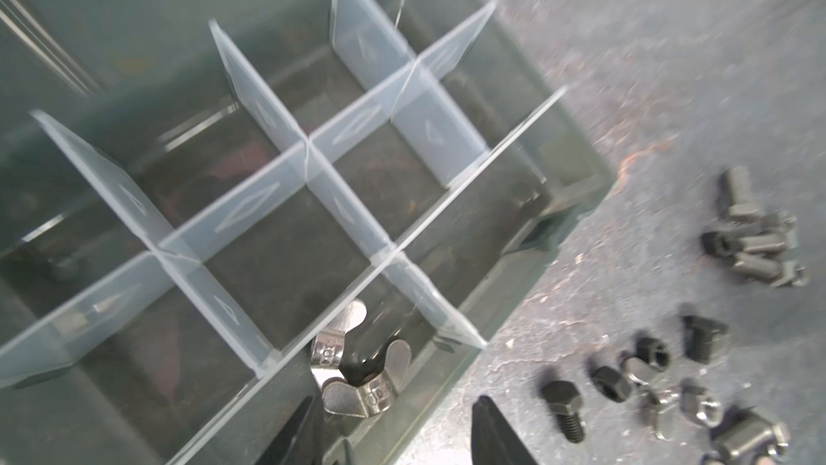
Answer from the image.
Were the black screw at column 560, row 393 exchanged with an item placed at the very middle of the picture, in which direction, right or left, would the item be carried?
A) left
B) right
B) right
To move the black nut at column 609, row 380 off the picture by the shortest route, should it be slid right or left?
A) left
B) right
B) right
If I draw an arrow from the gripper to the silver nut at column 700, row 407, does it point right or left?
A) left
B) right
B) right
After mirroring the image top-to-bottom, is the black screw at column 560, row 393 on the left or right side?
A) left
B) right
B) right
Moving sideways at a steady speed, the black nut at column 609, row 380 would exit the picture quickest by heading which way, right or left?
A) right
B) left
A) right
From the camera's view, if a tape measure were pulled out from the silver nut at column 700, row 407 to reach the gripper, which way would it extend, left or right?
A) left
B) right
A) left
